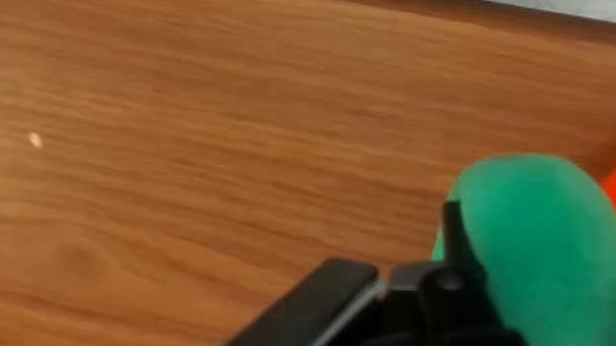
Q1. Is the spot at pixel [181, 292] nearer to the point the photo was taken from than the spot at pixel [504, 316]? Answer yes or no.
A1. no

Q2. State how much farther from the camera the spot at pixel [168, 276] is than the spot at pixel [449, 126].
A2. approx. 45 millimetres

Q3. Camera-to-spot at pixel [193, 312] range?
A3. approx. 302 millimetres

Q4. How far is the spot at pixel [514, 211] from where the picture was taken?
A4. approx. 144 millimetres

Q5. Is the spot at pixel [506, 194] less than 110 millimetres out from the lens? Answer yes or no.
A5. no

